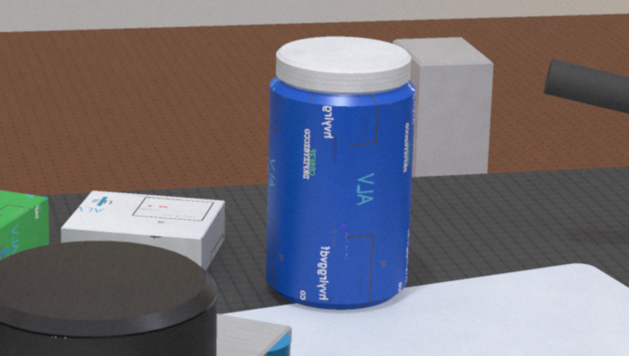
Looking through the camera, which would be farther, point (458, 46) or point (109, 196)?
point (458, 46)

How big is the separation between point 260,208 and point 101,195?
11.9 cm

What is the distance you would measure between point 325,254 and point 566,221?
0.781 feet

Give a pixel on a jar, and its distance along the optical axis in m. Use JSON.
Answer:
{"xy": [340, 172], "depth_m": 1.104}

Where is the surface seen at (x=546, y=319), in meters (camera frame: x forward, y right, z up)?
(1.131, 0.133, -0.081)

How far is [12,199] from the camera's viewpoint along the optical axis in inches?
43.33

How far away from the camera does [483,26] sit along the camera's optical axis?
5.654 meters

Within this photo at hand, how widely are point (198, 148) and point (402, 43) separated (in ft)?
5.647

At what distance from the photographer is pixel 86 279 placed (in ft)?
2.244

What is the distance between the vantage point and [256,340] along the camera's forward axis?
0.727m

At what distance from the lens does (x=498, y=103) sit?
4885 millimetres

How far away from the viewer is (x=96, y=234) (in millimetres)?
1178

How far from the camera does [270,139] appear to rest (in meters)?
1.132

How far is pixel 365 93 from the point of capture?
3.597 ft

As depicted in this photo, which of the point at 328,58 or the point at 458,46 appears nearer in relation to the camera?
the point at 328,58

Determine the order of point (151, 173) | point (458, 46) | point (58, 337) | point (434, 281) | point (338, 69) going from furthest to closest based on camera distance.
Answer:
point (151, 173) > point (458, 46) > point (434, 281) > point (338, 69) > point (58, 337)

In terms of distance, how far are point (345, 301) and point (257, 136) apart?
3443 millimetres

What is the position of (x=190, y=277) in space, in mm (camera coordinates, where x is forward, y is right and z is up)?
(689, -43, -35)
